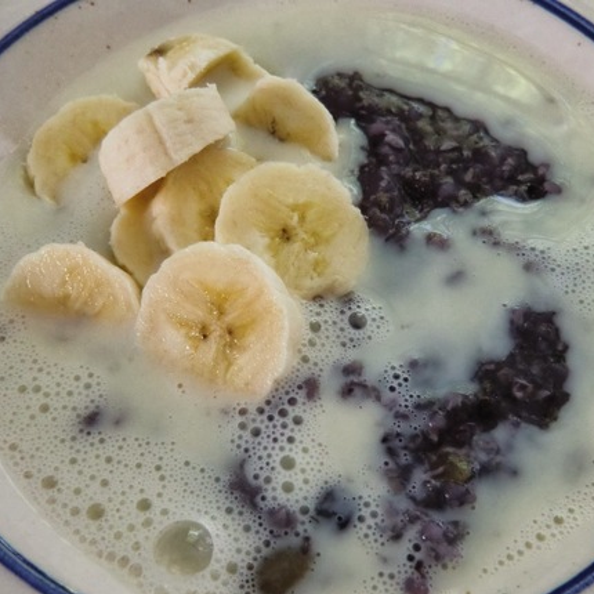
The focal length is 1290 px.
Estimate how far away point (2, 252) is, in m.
0.270
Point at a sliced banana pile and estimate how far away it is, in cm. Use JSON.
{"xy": [200, 214], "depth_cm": 26.6}
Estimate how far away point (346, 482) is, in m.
0.245
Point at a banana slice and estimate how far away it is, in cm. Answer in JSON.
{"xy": [220, 319], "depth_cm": 25.2}
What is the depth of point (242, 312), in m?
0.250
